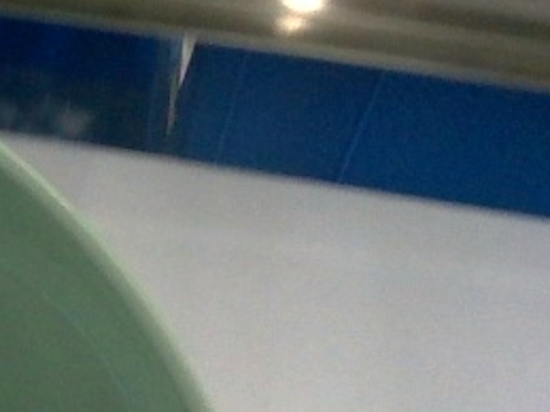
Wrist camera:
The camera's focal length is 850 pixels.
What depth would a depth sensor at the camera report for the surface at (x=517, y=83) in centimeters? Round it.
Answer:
38 cm
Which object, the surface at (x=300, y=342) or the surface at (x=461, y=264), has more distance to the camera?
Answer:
the surface at (x=461, y=264)
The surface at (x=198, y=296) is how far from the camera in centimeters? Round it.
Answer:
36 cm
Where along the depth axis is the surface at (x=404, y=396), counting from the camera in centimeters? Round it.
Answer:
36 cm
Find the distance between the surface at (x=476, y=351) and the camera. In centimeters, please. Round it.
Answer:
38 cm
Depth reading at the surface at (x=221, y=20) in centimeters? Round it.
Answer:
34 cm
